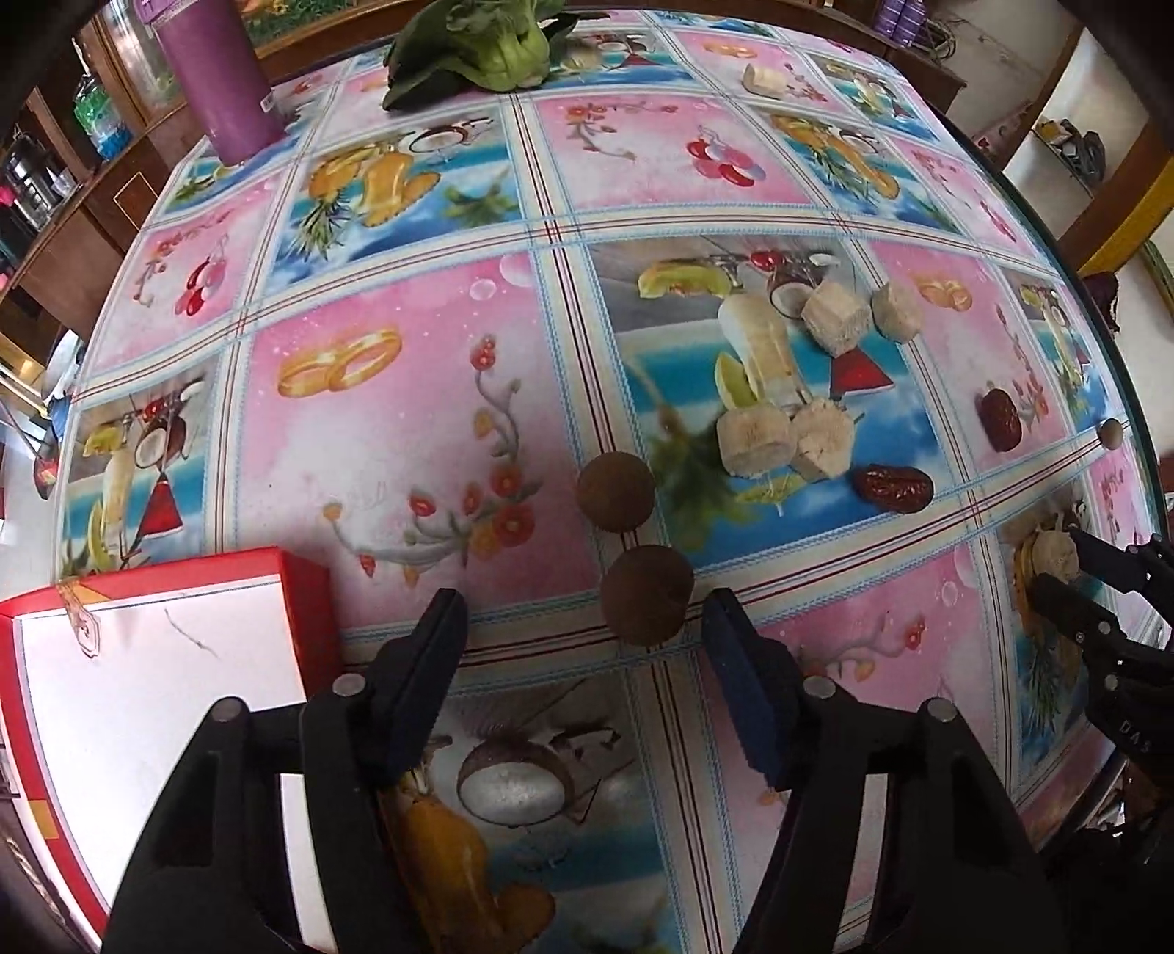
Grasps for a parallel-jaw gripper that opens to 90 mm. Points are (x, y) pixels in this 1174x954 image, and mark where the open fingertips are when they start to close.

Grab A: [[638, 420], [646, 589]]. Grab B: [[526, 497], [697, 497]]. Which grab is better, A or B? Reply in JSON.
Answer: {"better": "B", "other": "blocked"}

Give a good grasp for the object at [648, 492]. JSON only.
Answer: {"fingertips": [[540, 502], [684, 500]]}

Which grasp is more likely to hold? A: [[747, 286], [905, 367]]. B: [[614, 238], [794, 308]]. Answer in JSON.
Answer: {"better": "A", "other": "finger_hits_object"}

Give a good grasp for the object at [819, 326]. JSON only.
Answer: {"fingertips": [[784, 299], [870, 365]]}

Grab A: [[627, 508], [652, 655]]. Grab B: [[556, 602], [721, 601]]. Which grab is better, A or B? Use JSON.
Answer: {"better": "B", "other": "blocked"}

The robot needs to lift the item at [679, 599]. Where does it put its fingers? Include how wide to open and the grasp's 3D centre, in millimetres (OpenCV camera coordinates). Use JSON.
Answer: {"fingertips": [[528, 622], [743, 556]], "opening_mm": 63, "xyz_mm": [16, 29, 120]}

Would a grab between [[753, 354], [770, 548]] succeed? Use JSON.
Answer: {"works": true}

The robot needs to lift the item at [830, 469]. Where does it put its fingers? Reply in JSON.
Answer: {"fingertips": [[777, 376], [785, 511]]}

